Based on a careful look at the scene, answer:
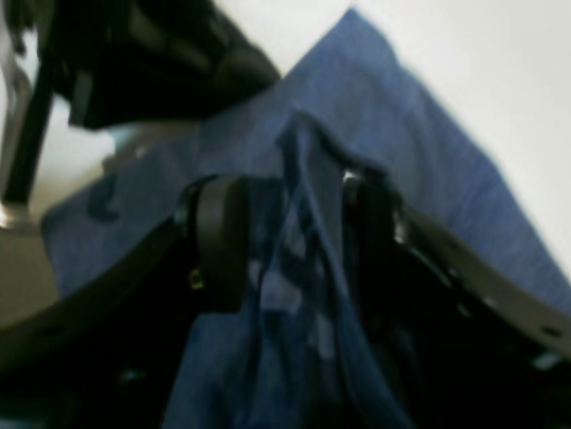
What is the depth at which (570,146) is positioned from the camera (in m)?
0.133

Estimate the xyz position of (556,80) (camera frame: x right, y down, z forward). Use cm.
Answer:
(12.1, -6.0, 13.3)

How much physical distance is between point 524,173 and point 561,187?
17 mm

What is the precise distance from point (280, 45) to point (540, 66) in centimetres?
12.1

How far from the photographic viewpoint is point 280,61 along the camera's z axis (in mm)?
161

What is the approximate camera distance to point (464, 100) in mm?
142

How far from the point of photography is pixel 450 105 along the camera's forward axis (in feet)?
0.469

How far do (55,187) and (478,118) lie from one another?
8.62 inches

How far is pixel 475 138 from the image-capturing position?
5.30 inches

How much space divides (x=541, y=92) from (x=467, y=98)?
0.032 m

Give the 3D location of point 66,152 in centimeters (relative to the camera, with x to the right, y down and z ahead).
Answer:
(-11.6, -3.3, 18.7)

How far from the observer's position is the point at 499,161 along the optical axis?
13.6 cm

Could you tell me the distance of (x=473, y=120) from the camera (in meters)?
0.142

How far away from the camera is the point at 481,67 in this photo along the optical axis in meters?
0.140

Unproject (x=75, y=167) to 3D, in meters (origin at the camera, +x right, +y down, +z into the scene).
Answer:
(-0.111, -0.025, 0.186)

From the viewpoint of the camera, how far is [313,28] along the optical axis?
0.516 feet
